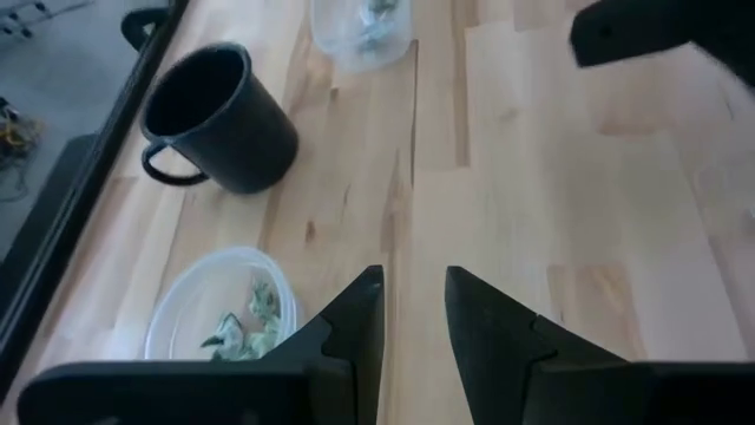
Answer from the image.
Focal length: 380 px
shift to point the gripper at the black mug	4.8 inches to the left; 1.2 inches up
the black mug forward distance from tips along the gripper's pointing direction	7.2 inches
